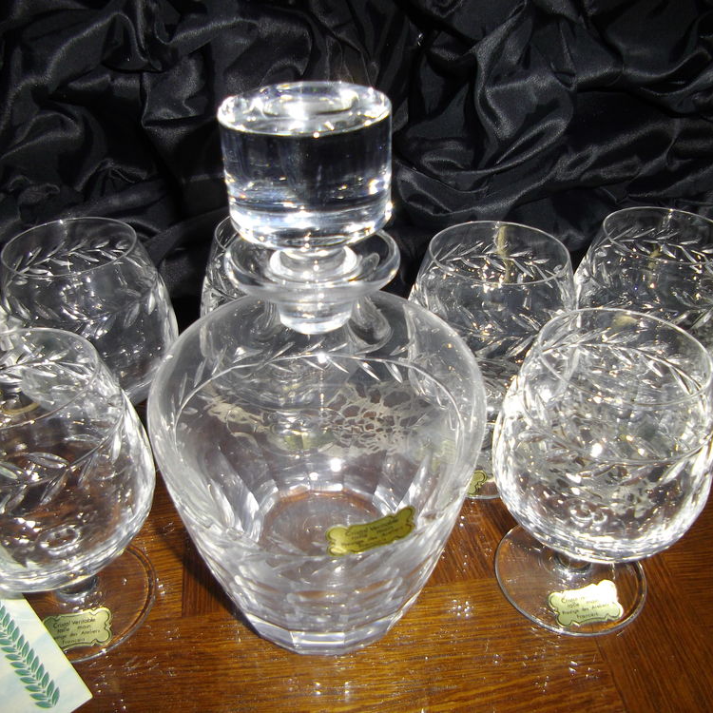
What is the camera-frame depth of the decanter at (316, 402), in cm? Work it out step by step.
Edges: (219, 105), (392, 627)
Physical size across the view ≈ 20.5 cm
Apparent size = √((392 - 219)² + (627 - 105)²) = 550 px
Focal length ≈ 740 px
Depth = focal length × physical size / apparent size = 740 × 20.5 / 550 = 27.6 cm
